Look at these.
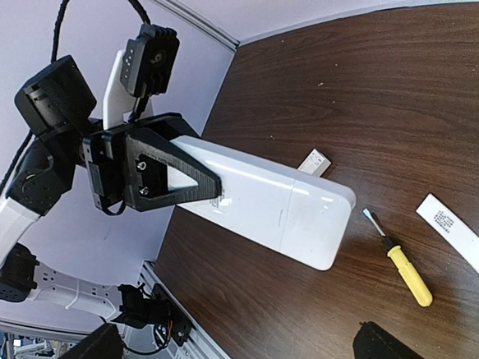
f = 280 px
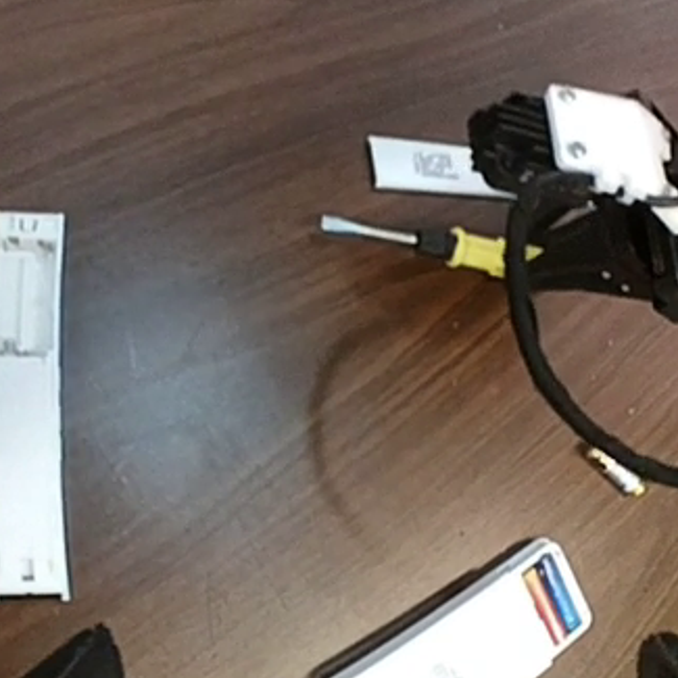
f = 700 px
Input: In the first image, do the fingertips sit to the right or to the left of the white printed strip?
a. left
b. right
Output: a
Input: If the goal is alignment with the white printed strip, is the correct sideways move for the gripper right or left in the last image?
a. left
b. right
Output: a
